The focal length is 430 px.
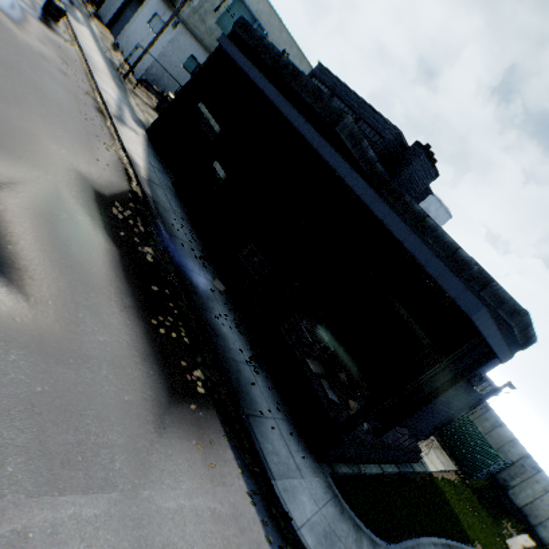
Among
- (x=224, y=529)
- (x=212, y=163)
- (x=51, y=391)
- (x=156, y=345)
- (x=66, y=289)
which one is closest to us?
(x=51, y=391)

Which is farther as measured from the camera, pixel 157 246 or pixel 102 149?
pixel 102 149

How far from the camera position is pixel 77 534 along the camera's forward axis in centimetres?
541

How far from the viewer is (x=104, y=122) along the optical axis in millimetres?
19168

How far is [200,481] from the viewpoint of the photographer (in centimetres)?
790

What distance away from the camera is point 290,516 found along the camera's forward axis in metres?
8.93

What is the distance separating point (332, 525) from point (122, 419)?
5.92 meters

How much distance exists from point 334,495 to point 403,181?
44.1 ft

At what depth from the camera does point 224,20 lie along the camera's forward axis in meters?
30.6

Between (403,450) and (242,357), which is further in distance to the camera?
(403,450)

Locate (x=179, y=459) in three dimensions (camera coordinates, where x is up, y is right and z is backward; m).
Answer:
(-3.54, -1.81, -7.87)

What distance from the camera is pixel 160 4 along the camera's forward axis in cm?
3249

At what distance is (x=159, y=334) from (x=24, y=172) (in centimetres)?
536

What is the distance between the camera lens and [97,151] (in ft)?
52.9

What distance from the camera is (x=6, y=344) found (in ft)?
22.2

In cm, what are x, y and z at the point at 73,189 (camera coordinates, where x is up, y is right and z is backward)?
(234, -573, -1242)

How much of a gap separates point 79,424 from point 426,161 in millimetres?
17152

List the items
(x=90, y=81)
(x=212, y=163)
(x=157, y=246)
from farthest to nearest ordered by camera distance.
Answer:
1. (x=90, y=81)
2. (x=212, y=163)
3. (x=157, y=246)

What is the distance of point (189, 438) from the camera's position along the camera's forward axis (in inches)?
337

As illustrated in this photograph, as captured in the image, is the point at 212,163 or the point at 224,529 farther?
the point at 212,163

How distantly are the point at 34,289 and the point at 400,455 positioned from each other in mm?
14015

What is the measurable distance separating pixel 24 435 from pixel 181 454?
3021 millimetres

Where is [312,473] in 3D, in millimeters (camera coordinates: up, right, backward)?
(-5307, 995, -10995)
